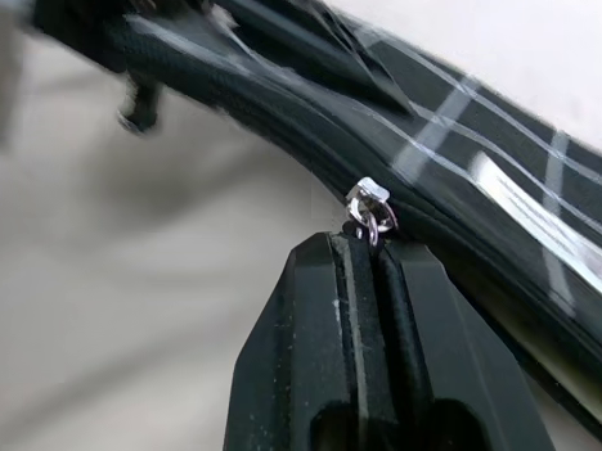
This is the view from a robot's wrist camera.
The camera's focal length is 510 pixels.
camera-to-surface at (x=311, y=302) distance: 2.7 inches
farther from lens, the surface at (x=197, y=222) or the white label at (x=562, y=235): the surface at (x=197, y=222)
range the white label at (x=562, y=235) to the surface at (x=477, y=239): 1.6 inches
